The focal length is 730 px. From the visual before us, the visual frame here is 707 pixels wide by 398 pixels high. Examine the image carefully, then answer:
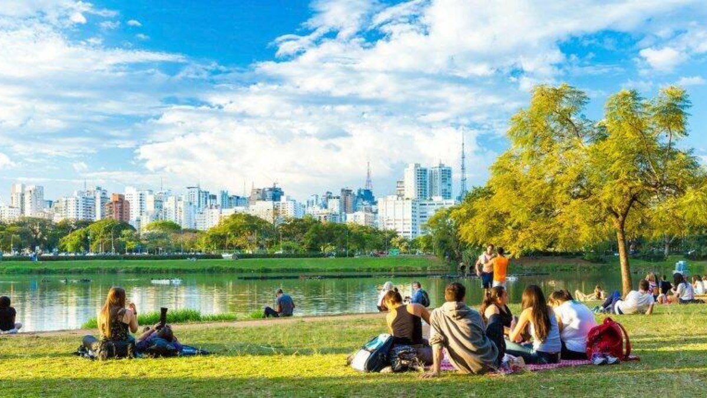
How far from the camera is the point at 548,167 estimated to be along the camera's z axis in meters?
25.3

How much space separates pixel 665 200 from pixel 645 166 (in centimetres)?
147

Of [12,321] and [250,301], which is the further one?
[250,301]

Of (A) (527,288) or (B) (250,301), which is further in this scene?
(B) (250,301)

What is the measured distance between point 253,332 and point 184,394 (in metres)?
7.52

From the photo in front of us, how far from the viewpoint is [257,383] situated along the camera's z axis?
939 cm

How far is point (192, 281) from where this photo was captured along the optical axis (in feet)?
236

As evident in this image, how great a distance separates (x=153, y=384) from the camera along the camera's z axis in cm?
941

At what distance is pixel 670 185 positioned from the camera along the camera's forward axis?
24.1 m

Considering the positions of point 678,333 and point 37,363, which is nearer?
point 37,363

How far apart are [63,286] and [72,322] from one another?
103 feet

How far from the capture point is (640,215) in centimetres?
2569

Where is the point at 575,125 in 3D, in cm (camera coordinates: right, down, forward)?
(794, -263, 2627)

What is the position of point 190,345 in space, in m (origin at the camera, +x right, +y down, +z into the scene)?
(-2.98, 2.66, 13.38)

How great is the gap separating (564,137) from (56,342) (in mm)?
18642

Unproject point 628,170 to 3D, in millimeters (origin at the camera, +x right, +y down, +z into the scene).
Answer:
(8653, -907, 23062)

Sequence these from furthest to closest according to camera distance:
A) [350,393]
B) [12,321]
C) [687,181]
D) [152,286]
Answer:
1. [152,286]
2. [687,181]
3. [12,321]
4. [350,393]

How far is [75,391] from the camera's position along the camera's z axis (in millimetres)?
9008

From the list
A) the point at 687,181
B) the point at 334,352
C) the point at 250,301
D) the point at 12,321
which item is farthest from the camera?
the point at 250,301

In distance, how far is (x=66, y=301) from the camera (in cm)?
4441

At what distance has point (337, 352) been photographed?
40.7 ft

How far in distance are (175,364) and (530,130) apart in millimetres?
18333

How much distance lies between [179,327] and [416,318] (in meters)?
9.43
